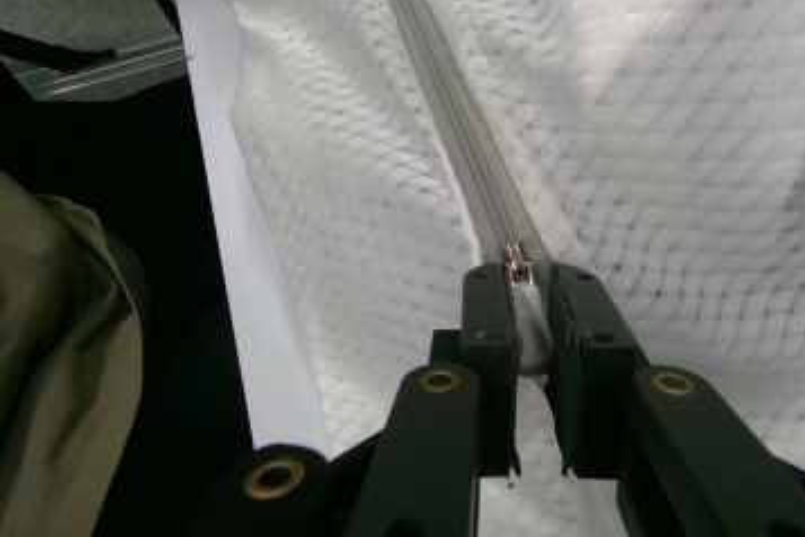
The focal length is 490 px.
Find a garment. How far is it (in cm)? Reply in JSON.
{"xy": [71, 276], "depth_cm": 28.8}
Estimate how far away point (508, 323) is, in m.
0.080
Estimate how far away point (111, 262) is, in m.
0.295
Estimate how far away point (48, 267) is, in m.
0.278
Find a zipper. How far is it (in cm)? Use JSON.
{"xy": [508, 238], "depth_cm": 11.6}
